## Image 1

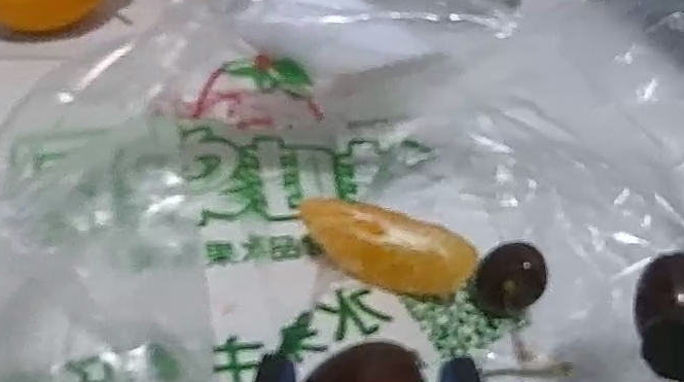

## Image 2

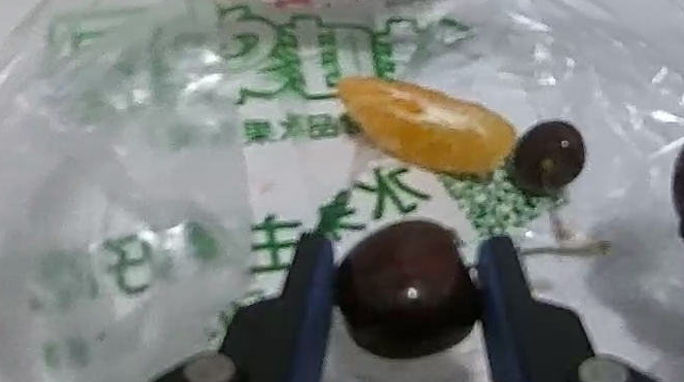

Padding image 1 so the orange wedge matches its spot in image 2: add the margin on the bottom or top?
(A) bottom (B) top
A
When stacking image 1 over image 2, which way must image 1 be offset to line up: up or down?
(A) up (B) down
A
